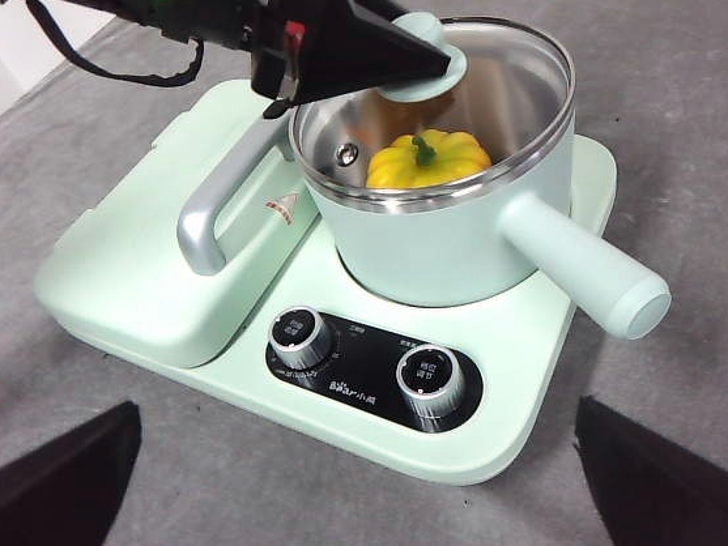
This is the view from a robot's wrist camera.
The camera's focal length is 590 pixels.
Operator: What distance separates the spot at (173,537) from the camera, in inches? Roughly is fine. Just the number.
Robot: 14
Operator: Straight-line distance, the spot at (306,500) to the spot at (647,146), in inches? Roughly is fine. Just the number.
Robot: 14
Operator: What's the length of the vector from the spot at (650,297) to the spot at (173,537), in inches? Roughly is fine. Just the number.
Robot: 12
